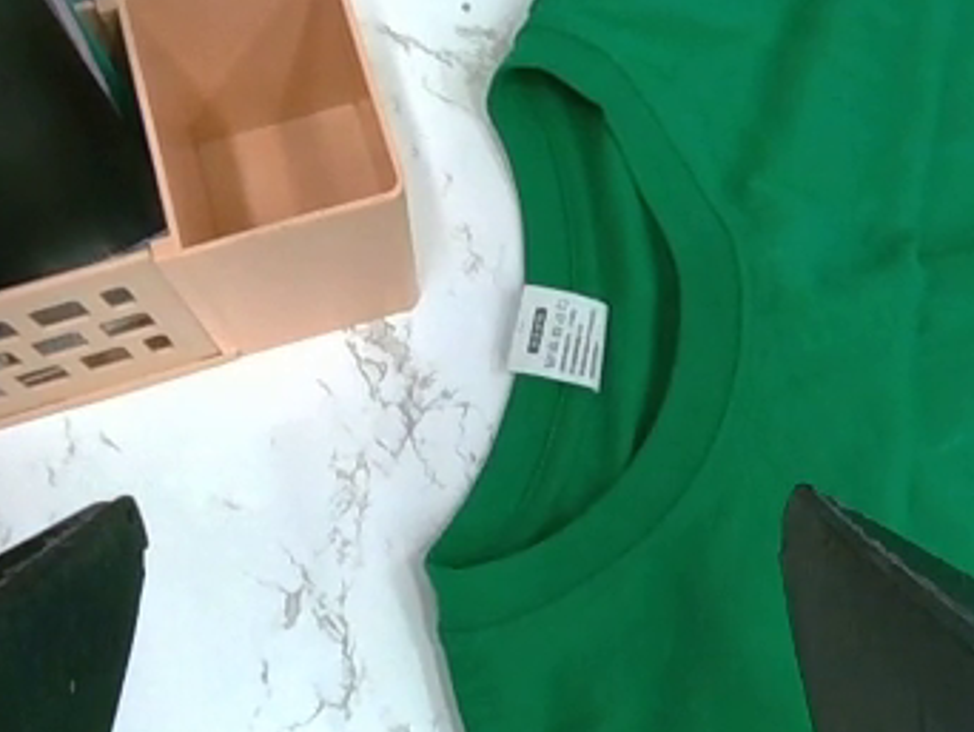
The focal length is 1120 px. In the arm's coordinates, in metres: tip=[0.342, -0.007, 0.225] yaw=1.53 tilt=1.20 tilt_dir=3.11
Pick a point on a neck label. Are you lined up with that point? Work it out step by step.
Neck label: at (556, 346)
Spot straight below the gripper: (493, 659)
Error right in the picture ≈ 0.023 m
Error up in the picture ≈ 0.102 m
Picture right, in the arm's axes = (cos(yaw), sin(yaw)) = (cos(1.53), sin(1.53)) = (0.041, 0.999)
Picture up, in the arm's axes = (-sin(yaw), cos(yaw)) = (-0.999, 0.041)
Move = error right × picture right + error up × picture up = 0.023 × (0.041, 0.999) + 0.102 × (-0.999, 0.041) = (-0.101, 0.027) m
New position = tip + move = (0.342, -0.007) + (-0.101, 0.027) = (0.241, 0.020) m
Distance to move = √((-0.101)² + 0.027²) = 0.105 m
Lined up (within 0.02 m)? 0.105 ≥ 0.02, so no
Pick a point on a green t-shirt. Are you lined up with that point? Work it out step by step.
Green t-shirt: at (938, 126)
Spot straight below the gripper: (493, 659)
Error right in the picture ≈ 0.161 m
Error up in the picture ≈ 0.182 m
Picture right, in the arm's axes = (cos(yaw), sin(yaw)) = (cos(1.53), sin(1.53)) = (0.041, 0.999)
Picture up, in the arm's axes = (-sin(yaw), cos(yaw)) = (-0.999, 0.041)
Move = error right × picture right + error up × picture up = 0.161 × (0.041, 0.999) + 0.182 × (-0.999, 0.041) = (-0.175, 0.168) m
New position = tip + move = (0.342, -0.007) + (-0.175, 0.168) = (0.167, 0.161) m
Distance to move = √((-0.175)² + 0.168²) = 0.243 m
Lined up (within 0.02 m)? 0.243 ≥ 0.02, so no
